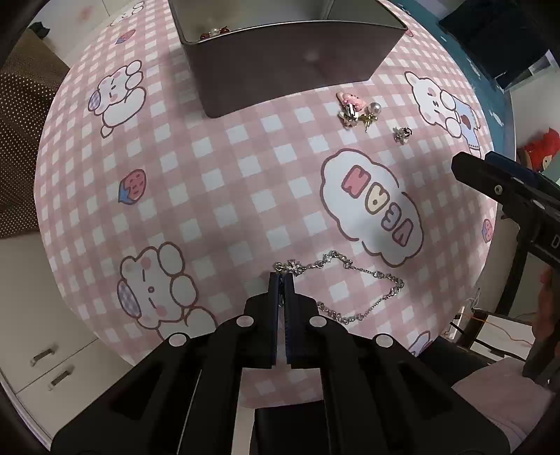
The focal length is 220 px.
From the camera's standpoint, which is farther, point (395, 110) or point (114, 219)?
point (395, 110)

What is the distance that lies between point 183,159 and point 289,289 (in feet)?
0.333

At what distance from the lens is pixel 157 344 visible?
115 millimetres

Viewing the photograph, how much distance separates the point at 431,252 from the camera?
14.3 centimetres

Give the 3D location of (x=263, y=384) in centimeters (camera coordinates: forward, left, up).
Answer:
(12.2, 1.2, -11.3)

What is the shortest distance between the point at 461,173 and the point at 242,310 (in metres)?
0.160

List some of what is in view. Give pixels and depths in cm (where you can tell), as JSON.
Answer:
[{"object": "pink charm clip", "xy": [350, 100], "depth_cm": 13.4}, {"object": "silver chain bracelet", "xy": [364, 271]}, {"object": "pearl earring", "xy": [375, 109], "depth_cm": 13.5}, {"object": "dark metal box", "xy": [291, 67], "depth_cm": 10.2}, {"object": "pink checked tablecloth", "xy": [228, 182], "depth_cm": 12.6}, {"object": "small silver earring", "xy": [403, 135], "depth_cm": 14.3}]

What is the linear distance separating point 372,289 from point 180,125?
174 mm

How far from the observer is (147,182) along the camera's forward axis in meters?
0.120

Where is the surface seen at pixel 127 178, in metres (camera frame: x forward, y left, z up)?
(0.118, 0.105, 0.032)

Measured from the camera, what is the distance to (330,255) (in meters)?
0.132

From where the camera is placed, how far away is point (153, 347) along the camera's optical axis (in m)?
0.114

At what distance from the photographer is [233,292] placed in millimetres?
124

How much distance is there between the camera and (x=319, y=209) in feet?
0.434

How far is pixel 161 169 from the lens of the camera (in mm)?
121

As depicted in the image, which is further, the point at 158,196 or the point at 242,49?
the point at 158,196

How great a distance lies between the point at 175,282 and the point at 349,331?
120mm

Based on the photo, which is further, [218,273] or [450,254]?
[450,254]
